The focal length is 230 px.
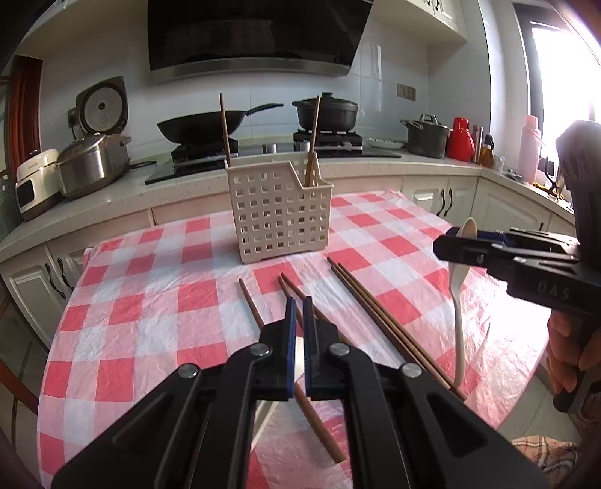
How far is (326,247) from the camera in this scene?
1.266 feet

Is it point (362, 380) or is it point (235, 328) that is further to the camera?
point (235, 328)

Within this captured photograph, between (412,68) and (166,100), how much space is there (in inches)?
57.14

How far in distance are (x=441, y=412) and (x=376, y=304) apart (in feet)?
0.739

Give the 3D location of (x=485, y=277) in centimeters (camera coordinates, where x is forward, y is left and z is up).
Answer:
(29.8, -31.6, -5.0)

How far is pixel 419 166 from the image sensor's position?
669mm

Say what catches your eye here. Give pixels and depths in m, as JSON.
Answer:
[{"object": "loose chopsticks", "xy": [376, 320], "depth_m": 0.243}]

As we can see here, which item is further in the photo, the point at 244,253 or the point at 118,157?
the point at 118,157

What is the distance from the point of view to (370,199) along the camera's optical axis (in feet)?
1.959

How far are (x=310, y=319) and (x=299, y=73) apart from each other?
117.8 cm

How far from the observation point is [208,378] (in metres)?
0.067

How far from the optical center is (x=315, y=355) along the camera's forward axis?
82 millimetres

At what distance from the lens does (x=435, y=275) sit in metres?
0.313

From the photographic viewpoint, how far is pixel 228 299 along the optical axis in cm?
27.9

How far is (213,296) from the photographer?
0.284 metres

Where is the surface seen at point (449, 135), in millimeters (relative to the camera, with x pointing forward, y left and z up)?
(926, -787, 584)

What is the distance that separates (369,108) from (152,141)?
1148 mm

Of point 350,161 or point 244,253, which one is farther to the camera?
point 350,161
